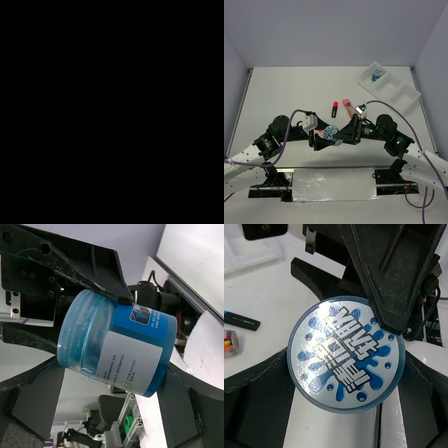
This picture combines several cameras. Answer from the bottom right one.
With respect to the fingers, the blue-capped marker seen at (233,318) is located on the left.
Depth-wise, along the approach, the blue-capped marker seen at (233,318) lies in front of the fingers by 0.215 meters.
